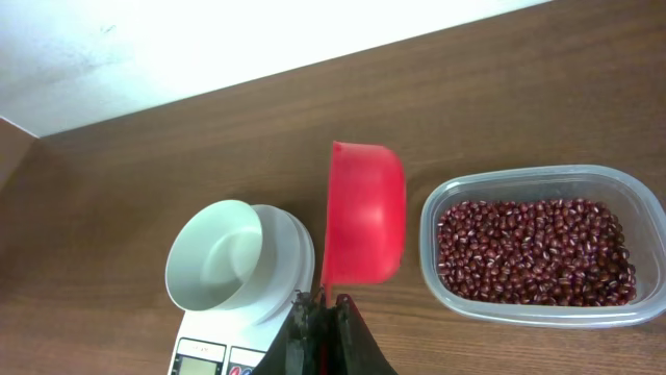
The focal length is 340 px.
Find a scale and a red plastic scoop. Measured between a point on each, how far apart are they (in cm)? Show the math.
Scale: at (225, 338), depth ~ 36.0 cm
Red plastic scoop: at (364, 249), depth ~ 9.7 cm
Gap in the image plane ~ 18.8 cm
Depth gap = 36.0 - 9.7 = 26.3 cm
Straight-line distance = sqrt(gap in the image plane**2 + depth gap**2) = sqrt(18.8**2 + 26.3**2) = 32.3 cm
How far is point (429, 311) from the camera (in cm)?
31.7
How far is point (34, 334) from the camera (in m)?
0.512
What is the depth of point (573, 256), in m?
0.258
